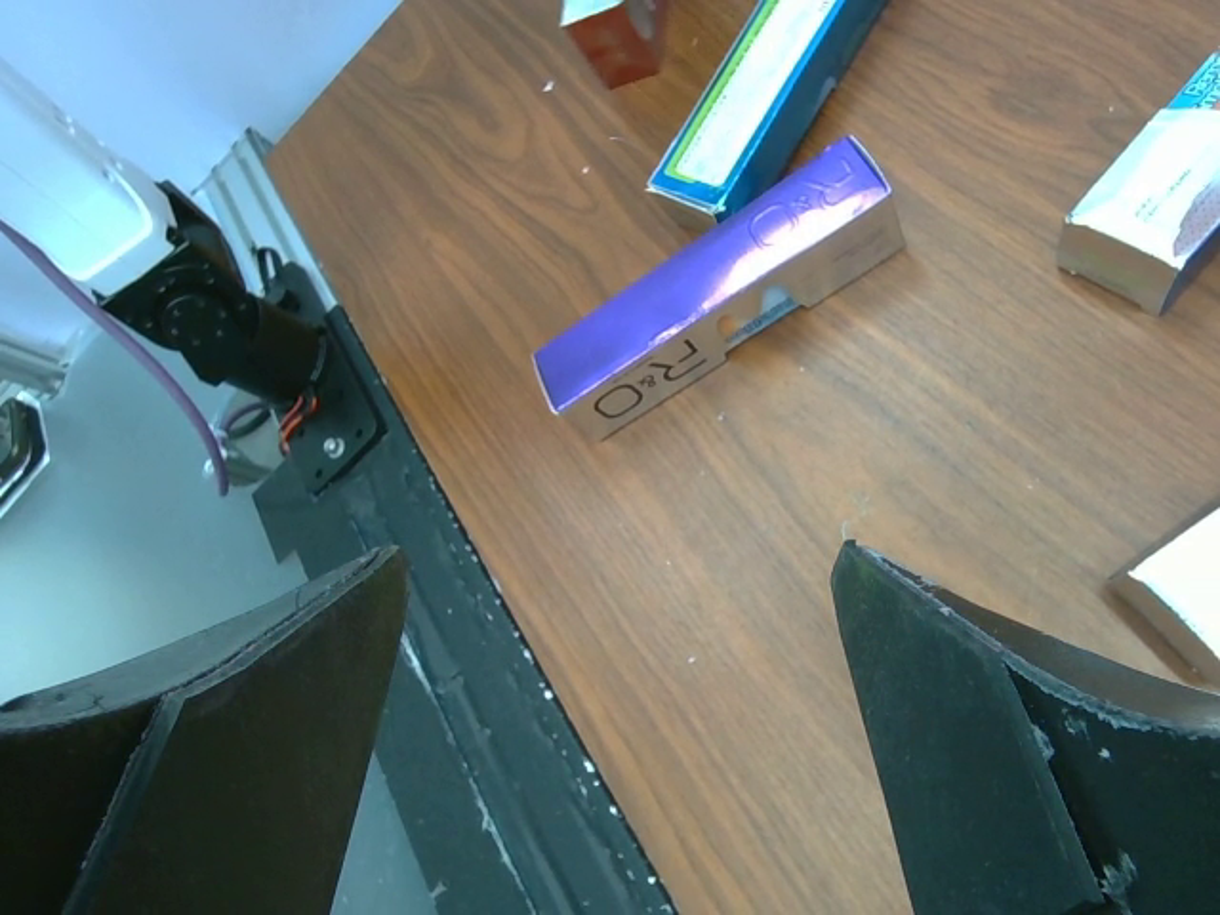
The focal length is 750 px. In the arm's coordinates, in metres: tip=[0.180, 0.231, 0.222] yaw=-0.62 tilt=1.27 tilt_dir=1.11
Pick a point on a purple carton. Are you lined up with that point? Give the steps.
Purple carton: at (820, 229)
Spot straight below the gripper: (843, 658)
Gap right in the picture ~ 0.018 m (measured in the arm's xy plane; from this camera angle, the point appears left of the landing spot)
Gap up in the picture ~ 0.181 m
Picture right, in the arm's axes = (cos(yaw), sin(yaw)) = (cos(-0.62), sin(-0.62)) = (0.814, -0.581)
Picture up, in the arm's axes = (-sin(yaw), cos(yaw)) = (0.581, 0.814)
Move = gap right * picture right + gap up * picture up = 0.018 * (0.814, -0.581) + 0.181 * (0.581, 0.814) = (0.120, 0.137) m
Target = tip + move = (0.180, 0.231) + (0.120, 0.137) = (0.300, 0.368) m
Length of the move = sqrt(0.120**2 + 0.137**2) = 0.182 m
Lined up (within 0.02 m)? 0.182 >= 0.02, so no
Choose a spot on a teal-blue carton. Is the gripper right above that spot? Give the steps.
Teal-blue carton: at (793, 48)
Spot straight below the gripper: (843, 658)
Gap right in the picture ~ 0.015 m (measured in the arm's xy plane; from this camera angle, the point appears left of the landing spot)
Gap up in the picture ~ 0.297 m
Picture right, in the arm's axes = (cos(yaw), sin(yaw)) = (cos(-0.62), sin(-0.62)) = (0.814, -0.581)
Picture up, in the arm's axes = (-sin(yaw), cos(yaw)) = (0.581, 0.814)
Move = gap right * picture right + gap up * picture up = 0.015 * (0.814, -0.581) + 0.297 * (0.581, 0.814) = (0.185, 0.233) m
Target = tip + move = (0.180, 0.231) + (0.185, 0.233) = (0.365, 0.464) m
Length of the move = sqrt(0.185**2 + 0.233**2) = 0.298 m
Lined up (within 0.02 m)? 0.298 >= 0.02, so no
